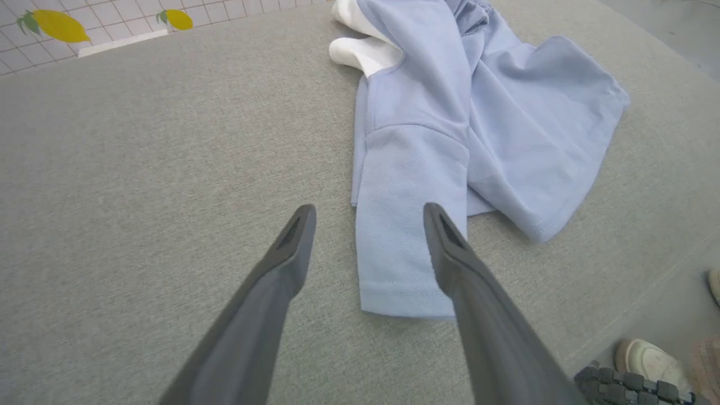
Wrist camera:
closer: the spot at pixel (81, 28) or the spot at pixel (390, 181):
The spot at pixel (390, 181)
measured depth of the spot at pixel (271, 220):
8 inches
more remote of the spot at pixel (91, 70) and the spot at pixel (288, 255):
The spot at pixel (91, 70)
